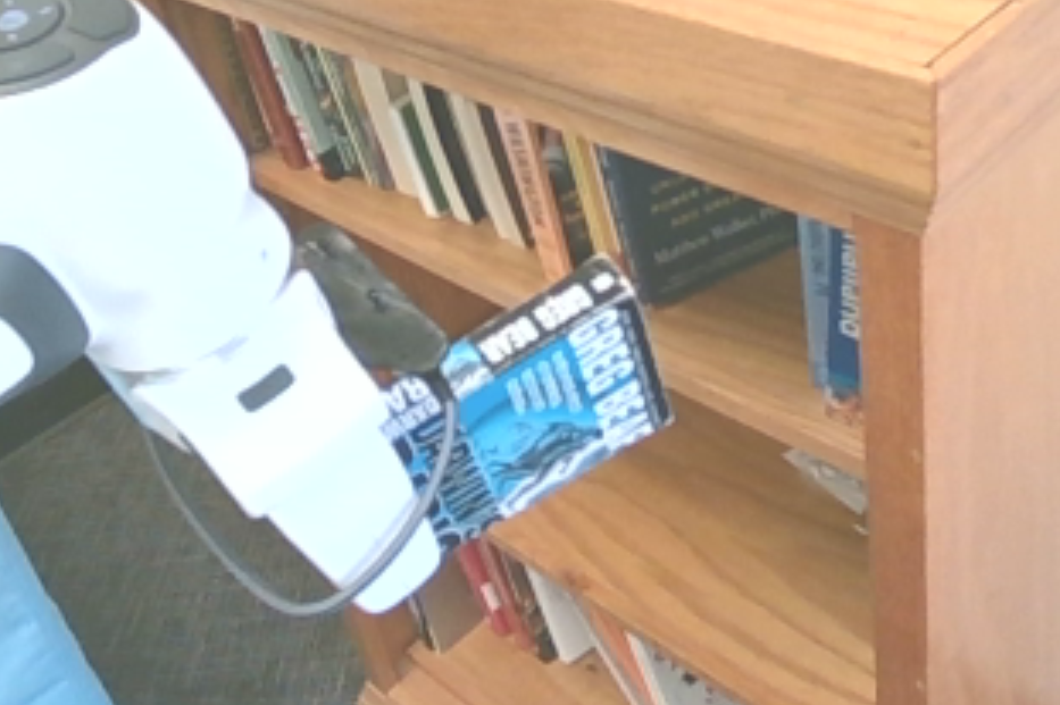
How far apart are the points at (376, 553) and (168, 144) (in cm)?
17.8
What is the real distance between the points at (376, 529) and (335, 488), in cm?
2.4
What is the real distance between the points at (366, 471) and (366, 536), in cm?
2.5
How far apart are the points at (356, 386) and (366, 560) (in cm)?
7.0
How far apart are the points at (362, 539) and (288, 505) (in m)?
0.032
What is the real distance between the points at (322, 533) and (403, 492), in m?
0.034
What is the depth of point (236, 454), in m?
0.483
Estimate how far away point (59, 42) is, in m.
0.416
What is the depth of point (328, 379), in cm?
49.7
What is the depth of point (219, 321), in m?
0.486
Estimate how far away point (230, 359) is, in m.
0.496
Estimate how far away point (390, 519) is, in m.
0.512
